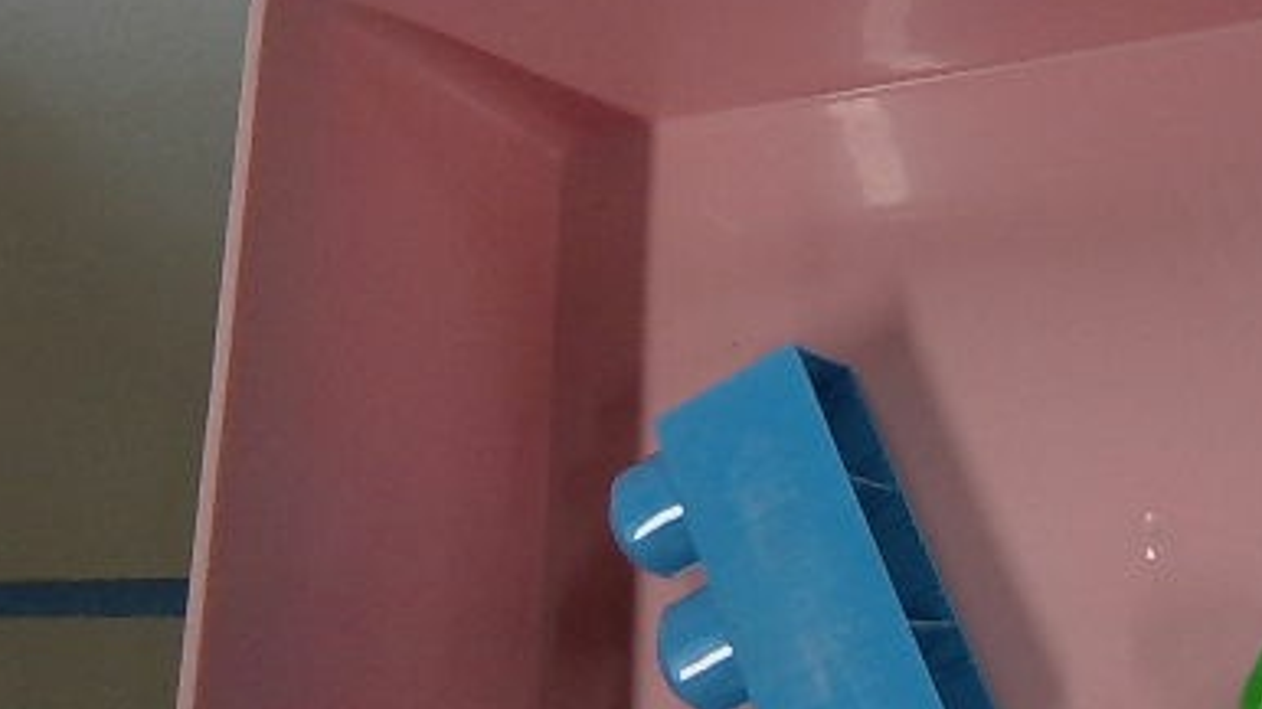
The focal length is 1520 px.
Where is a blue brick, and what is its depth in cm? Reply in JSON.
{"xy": [818, 625], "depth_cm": 30.2}
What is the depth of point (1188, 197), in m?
0.330
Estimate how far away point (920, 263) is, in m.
0.351
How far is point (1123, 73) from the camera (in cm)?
34.3
